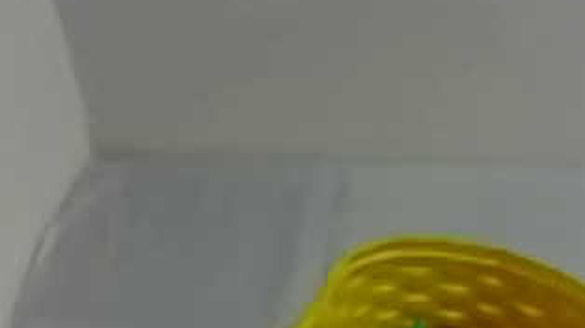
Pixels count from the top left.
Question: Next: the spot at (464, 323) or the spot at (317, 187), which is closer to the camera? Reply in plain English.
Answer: The spot at (464, 323) is closer to the camera.

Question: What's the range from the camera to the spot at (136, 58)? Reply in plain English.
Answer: Looks like 64.3 cm.

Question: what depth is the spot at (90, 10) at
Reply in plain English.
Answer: Roughly 61.8 cm.

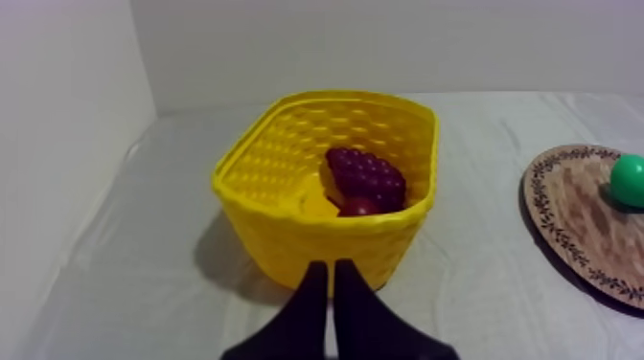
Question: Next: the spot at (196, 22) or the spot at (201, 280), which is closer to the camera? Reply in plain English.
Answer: The spot at (201, 280) is closer to the camera.

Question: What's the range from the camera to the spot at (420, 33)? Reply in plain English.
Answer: Looks like 60.2 cm.

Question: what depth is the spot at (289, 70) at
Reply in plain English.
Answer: Roughly 63.5 cm.

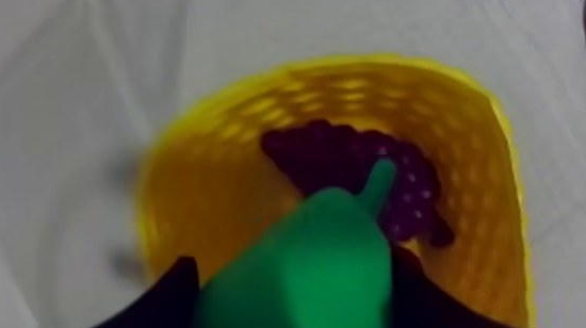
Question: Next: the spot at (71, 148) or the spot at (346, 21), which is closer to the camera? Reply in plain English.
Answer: The spot at (346, 21) is closer to the camera.

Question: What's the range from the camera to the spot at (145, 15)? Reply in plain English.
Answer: Looks like 32.4 cm.

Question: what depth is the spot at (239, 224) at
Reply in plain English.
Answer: Roughly 27.9 cm.

